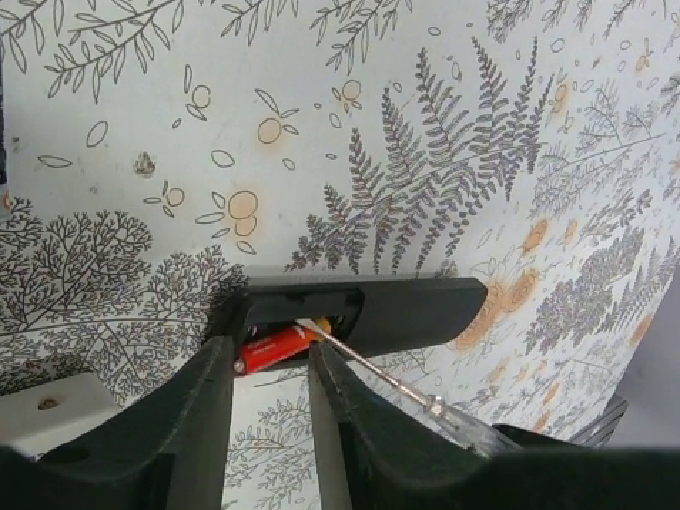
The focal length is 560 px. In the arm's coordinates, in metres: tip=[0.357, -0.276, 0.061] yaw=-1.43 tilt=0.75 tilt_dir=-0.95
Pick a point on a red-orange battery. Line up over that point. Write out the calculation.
Red-orange battery: pixel (275, 348)
Going straight down, the gripper lands at: (186, 288)
Error right in the image ≈ 0.024 m
Error up in the image ≈ -0.027 m
Image right, in the arm's axes = (cos(yaw), sin(yaw)) = (cos(-1.43), sin(-1.43)) = (0.140, -0.990)
Image up, in the arm's axes = (-sin(yaw), cos(yaw)) = (0.990, 0.140)
Move = error right · image right + error up · image up = 0.024 · (0.140, -0.990) + (-0.027) · (0.990, 0.140) = (-0.023, -0.028) m
New position = tip + move = (0.357, -0.276) + (-0.023, -0.028) = (0.334, -0.304) m
Length of the move = √((-0.023)² + (-0.028)²) = 0.036 m
Lined up already (within 0.02 m)? 0.036 ≥ 0.02, so no
